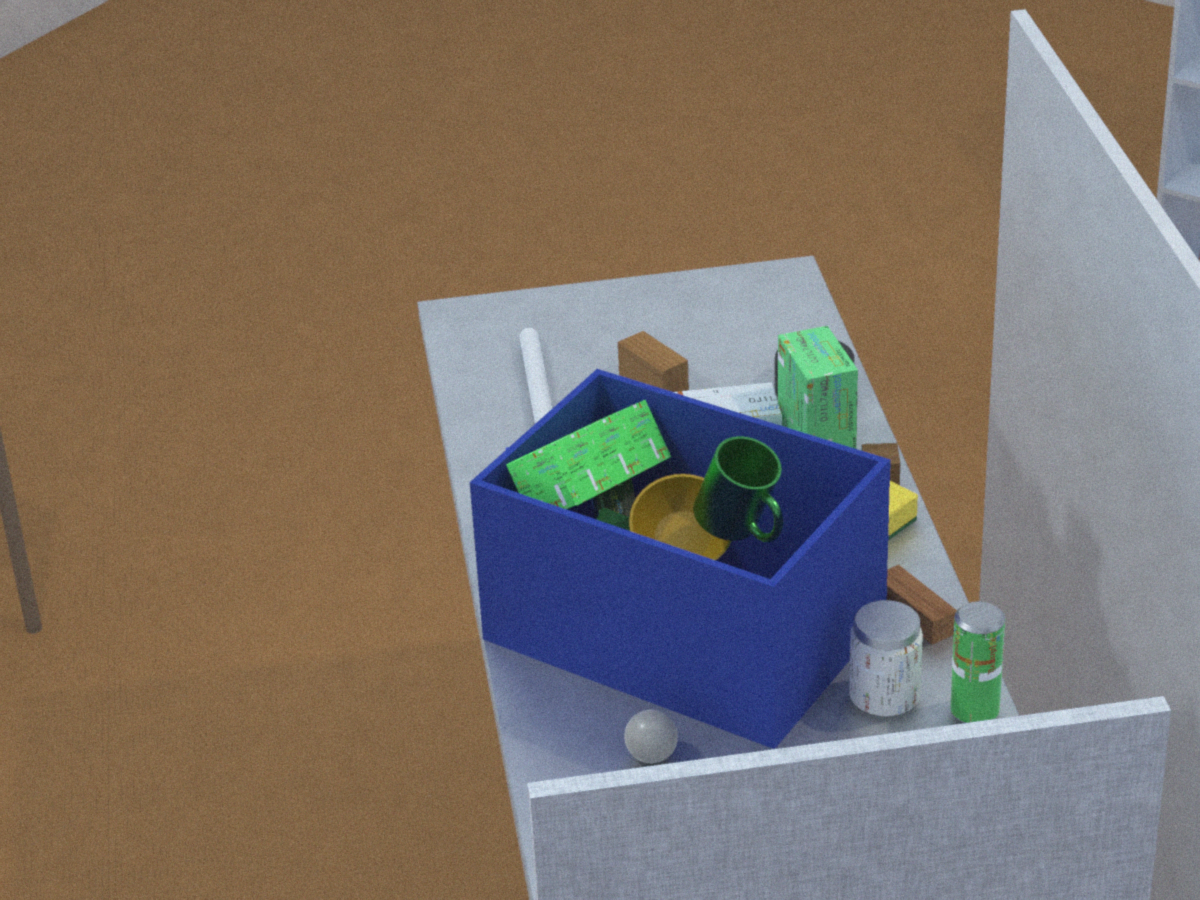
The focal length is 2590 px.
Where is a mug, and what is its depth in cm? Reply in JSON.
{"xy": [739, 491], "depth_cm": 276.5}
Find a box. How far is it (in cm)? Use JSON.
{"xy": [817, 386], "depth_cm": 307.3}
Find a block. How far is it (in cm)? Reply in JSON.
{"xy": [922, 604], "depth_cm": 291.3}
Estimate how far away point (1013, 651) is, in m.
3.866
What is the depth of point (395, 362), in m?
5.116
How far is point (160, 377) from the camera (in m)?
5.106
